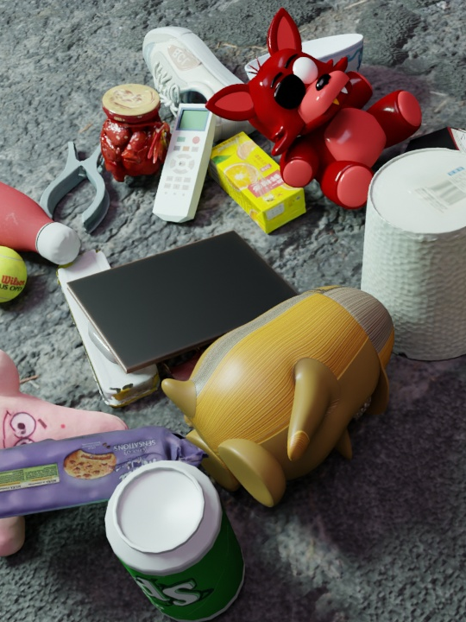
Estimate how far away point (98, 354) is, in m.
0.84
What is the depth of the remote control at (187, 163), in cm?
94.8
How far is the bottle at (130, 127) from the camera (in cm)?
97.3
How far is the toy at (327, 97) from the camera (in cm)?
86.1
